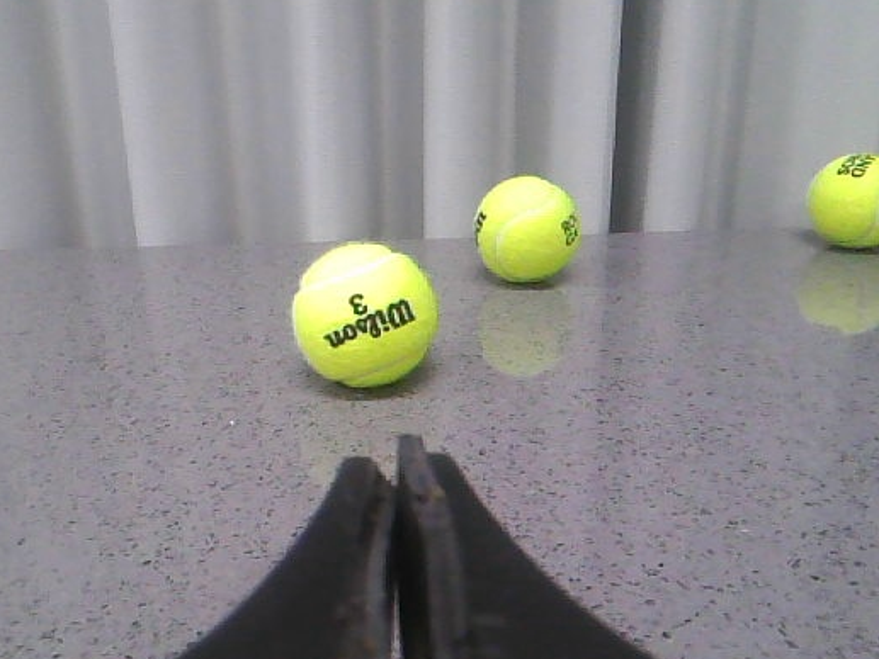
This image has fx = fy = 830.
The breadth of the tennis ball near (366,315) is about seven centimetres.
